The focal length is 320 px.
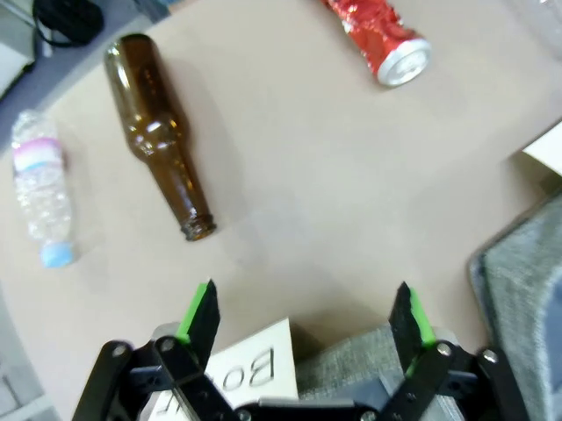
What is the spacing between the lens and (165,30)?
27.8 cm

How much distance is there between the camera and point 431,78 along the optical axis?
9.36 inches

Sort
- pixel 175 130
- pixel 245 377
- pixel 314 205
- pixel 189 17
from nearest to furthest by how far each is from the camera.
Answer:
pixel 245 377, pixel 175 130, pixel 314 205, pixel 189 17

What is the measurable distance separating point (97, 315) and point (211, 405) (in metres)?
0.265

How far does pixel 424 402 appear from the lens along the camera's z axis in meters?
0.069

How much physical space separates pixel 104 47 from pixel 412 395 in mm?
1802

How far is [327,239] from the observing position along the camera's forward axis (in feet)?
0.801

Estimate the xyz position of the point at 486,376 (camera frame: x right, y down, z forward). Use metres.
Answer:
(0.063, 0.049, 0.074)

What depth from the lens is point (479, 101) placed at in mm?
230

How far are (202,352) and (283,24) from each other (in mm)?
275

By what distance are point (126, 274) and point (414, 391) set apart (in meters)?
0.265

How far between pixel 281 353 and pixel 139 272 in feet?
0.489

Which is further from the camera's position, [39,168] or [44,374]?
[44,374]

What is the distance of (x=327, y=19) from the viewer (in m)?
0.254

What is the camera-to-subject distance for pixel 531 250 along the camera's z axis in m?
0.167

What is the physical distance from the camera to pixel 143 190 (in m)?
0.269

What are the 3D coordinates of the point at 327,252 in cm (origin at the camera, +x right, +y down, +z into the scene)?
(3.5, 2.9, 24.4)

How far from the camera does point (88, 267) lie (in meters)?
0.274

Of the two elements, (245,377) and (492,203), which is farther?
(492,203)

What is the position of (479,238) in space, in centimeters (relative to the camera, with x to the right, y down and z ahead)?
(16.3, 1.9, 22.6)

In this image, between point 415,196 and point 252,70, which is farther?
point 252,70

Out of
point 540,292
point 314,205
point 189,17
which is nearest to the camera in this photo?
point 540,292
